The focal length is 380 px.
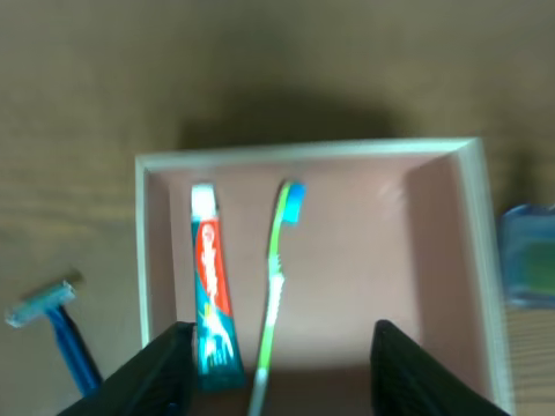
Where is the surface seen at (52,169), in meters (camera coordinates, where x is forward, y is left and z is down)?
(0.284, 0.172, -0.030)

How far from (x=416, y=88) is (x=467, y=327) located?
0.673 ft

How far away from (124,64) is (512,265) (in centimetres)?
35.2

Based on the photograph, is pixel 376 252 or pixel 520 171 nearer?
pixel 376 252

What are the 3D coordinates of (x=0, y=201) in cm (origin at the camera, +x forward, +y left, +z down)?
(27.7, 20.8, -0.5)

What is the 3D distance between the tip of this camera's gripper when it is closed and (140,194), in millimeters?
137

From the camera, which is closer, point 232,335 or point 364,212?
point 232,335

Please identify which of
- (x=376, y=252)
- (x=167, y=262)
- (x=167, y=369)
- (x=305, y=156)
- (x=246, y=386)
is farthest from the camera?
(x=376, y=252)

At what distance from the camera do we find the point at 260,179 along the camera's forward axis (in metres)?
0.28

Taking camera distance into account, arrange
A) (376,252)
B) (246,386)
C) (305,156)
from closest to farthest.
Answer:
1. (305,156)
2. (246,386)
3. (376,252)

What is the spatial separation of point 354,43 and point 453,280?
0.705 ft

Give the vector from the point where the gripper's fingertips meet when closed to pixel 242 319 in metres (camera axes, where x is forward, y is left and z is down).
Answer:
(0.193, 0.025, 0.052)

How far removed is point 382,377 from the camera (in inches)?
2.78

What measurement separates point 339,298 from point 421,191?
0.10 metres

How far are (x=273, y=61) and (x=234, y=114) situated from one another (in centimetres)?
5.8

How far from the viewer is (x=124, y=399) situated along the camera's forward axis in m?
0.06

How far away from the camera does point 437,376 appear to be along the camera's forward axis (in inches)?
2.59

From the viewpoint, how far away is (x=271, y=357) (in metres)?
0.29

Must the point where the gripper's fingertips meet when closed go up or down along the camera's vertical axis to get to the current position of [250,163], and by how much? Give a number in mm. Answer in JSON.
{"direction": "up", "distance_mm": 60}

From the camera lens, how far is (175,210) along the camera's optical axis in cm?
29.1

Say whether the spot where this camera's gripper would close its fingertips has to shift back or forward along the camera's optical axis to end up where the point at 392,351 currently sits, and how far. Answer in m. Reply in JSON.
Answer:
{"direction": "back", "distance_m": 0.019}

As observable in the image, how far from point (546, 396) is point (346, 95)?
303mm

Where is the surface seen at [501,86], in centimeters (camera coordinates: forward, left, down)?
(34.2, -20.4, -11.2)

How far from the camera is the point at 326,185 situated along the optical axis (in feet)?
1.00

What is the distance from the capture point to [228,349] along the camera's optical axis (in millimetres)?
273

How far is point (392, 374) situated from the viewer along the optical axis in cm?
6.8

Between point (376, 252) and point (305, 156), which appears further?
point (376, 252)
